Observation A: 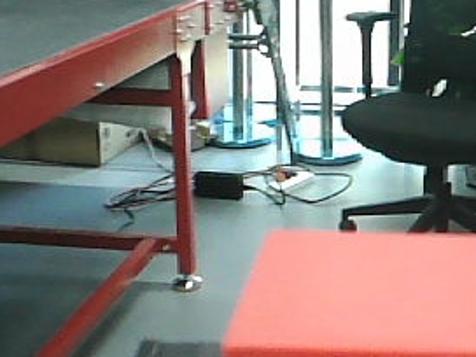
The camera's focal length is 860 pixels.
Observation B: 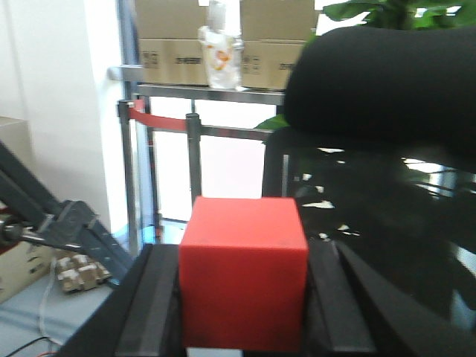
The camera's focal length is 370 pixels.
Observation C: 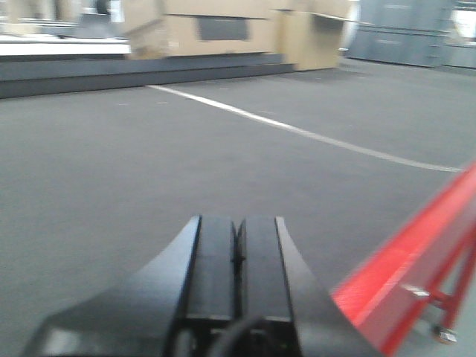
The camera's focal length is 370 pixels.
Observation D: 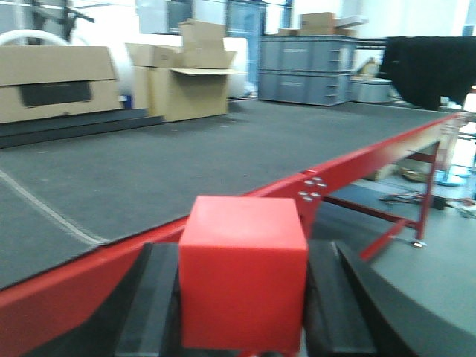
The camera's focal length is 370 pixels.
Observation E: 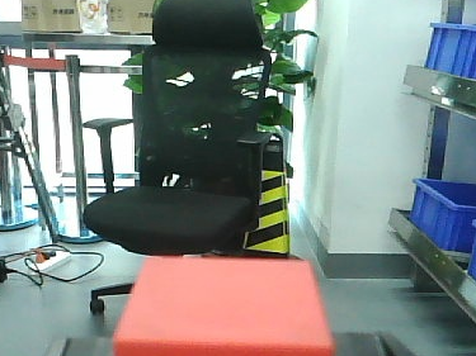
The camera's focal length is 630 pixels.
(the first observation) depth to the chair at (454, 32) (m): 2.6
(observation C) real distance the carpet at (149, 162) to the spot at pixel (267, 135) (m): 0.3
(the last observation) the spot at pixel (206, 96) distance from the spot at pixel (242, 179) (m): 0.3
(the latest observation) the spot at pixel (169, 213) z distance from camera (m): 2.0
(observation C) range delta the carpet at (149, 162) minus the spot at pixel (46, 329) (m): 0.5
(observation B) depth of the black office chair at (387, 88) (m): 0.6
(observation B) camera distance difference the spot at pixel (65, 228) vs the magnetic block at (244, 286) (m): 0.8
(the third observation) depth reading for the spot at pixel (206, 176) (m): 0.5
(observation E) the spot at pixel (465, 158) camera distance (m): 2.5
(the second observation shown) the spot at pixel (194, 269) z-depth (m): 0.1
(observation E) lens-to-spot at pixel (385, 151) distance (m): 2.5
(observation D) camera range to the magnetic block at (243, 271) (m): 0.1
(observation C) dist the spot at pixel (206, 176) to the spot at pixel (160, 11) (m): 0.7
